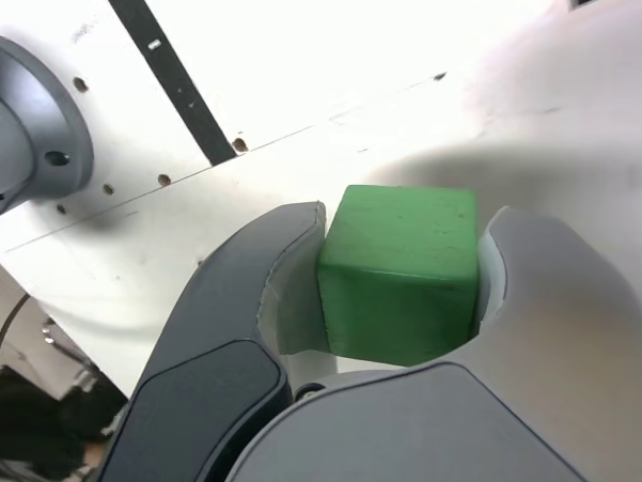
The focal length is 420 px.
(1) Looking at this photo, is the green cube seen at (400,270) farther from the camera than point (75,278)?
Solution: no
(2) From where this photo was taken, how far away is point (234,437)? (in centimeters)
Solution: 6.2cm
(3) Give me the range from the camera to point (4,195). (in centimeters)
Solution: 26.4cm
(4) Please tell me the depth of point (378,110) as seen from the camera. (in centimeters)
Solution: 19.9cm
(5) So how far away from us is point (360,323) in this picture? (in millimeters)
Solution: 114mm
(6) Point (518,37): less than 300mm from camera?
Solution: yes
